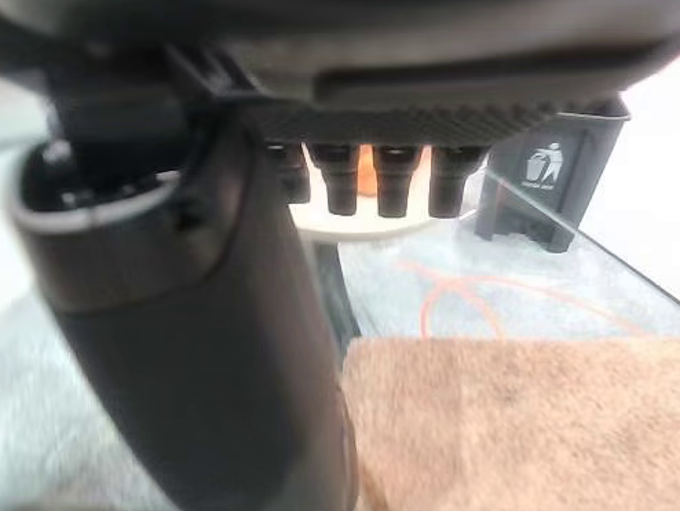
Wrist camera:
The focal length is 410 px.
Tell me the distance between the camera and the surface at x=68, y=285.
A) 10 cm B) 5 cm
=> B)
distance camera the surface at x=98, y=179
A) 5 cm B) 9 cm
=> A)
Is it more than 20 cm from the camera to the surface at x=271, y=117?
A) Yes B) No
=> B)
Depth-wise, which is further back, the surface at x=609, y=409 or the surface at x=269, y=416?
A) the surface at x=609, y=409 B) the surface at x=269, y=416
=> A)
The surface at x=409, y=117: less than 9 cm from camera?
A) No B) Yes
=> B)
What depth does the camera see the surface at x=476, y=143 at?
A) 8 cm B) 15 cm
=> A)
